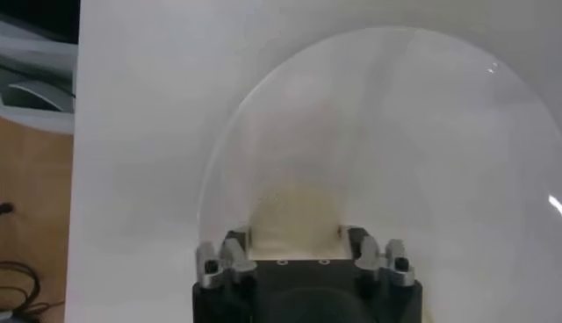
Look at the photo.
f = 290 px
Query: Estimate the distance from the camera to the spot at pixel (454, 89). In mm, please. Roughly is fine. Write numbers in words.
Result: two hundred thirty-two millimetres
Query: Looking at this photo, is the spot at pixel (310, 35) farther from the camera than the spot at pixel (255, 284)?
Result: yes
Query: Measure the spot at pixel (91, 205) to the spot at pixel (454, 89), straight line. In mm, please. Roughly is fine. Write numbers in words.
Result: three hundred four millimetres
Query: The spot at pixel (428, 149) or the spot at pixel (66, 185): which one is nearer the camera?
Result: the spot at pixel (428, 149)
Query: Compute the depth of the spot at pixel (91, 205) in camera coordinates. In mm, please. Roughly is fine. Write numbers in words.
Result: two hundred twenty-nine millimetres
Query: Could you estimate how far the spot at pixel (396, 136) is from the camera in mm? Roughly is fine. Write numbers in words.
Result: two hundred thirty-nine millimetres
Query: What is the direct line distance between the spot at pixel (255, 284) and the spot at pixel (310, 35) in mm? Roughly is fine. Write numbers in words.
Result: one hundred ninety-three millimetres
